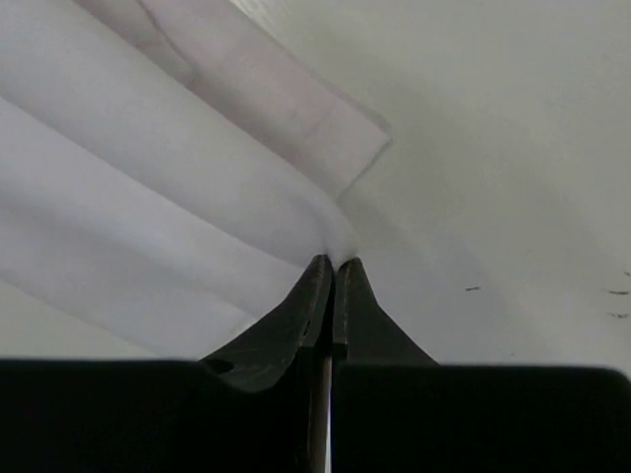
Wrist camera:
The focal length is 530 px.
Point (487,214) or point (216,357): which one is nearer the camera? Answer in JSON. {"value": "point (216,357)"}
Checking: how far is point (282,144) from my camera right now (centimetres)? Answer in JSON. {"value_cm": 23.5}
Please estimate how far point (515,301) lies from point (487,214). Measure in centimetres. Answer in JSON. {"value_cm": 5.1}
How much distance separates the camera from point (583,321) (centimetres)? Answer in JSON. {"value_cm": 27.3}
